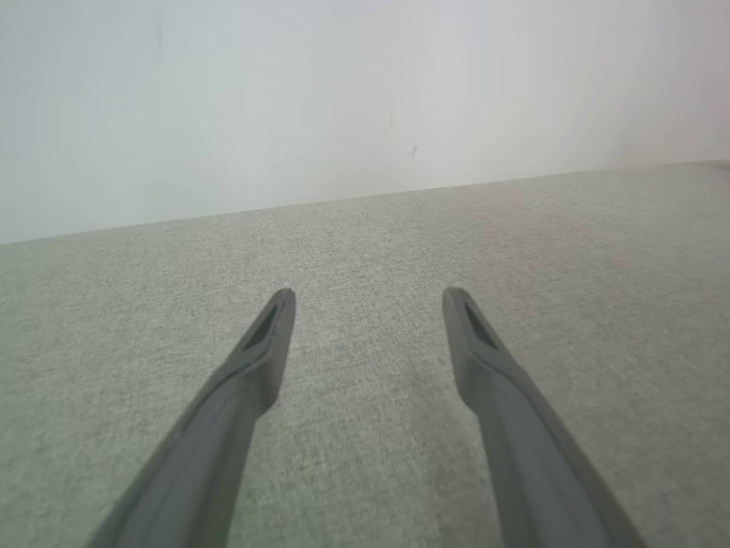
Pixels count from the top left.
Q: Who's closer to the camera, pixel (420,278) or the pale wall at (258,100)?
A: pixel (420,278)
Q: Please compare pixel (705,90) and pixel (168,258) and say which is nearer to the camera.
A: pixel (168,258)
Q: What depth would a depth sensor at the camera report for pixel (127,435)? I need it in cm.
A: around 10.7 cm
